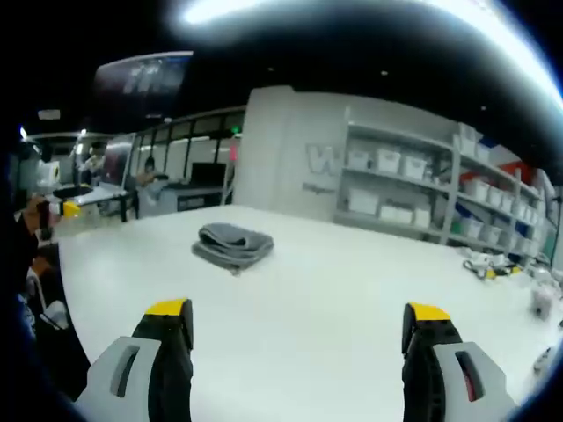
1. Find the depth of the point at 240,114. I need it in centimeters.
Roughly 344.9cm from the viewpoint.
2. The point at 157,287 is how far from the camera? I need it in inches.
About 10.9in from the camera.
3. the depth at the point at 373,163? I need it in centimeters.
The camera is 217.3cm from the point at 373,163.
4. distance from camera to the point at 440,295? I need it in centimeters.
That's 36.4cm.
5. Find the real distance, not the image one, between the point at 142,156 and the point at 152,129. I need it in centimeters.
About 93.9cm, straight-line.
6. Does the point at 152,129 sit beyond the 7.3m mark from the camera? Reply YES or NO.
NO
